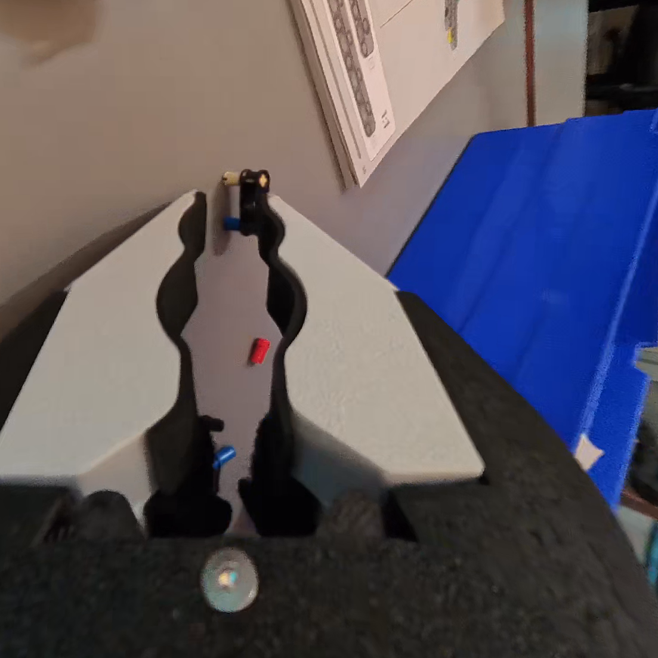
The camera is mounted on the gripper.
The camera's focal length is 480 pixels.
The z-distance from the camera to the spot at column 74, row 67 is 106 mm.
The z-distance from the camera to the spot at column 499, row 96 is 346 mm.
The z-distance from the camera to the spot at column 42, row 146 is 106 mm.
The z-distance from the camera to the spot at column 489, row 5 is 291 mm.
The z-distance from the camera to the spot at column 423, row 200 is 288 mm.
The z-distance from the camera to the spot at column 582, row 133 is 283 mm.
